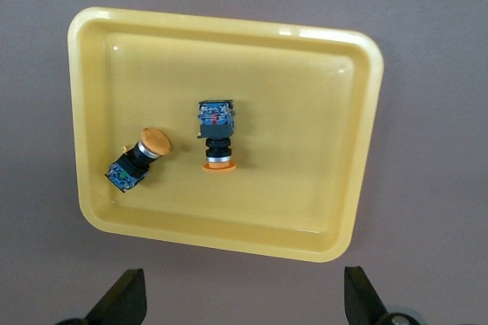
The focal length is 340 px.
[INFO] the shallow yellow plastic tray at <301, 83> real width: 0.331 metres
